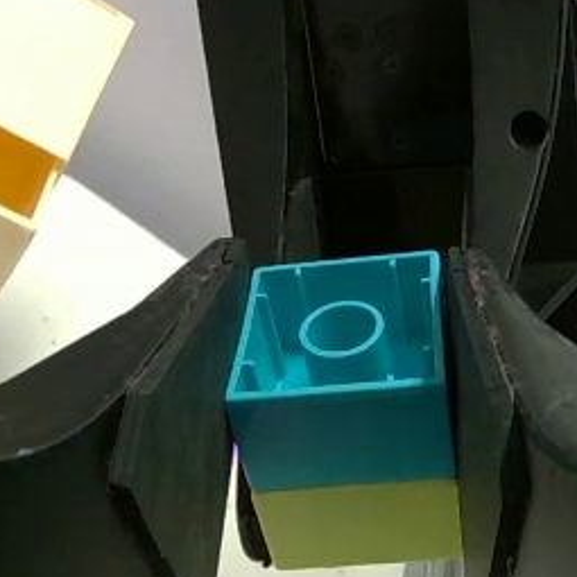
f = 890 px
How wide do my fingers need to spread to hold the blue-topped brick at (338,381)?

About 0.030 meters across.

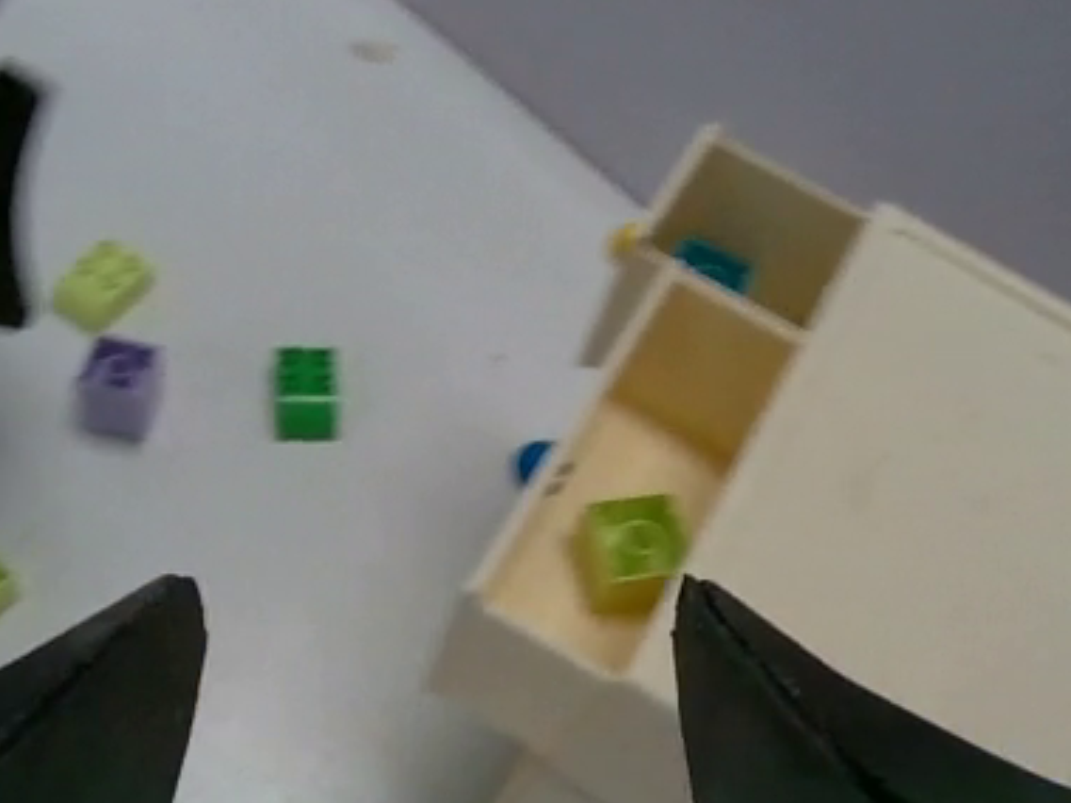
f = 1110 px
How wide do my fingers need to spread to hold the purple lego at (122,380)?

About 0.038 meters across.

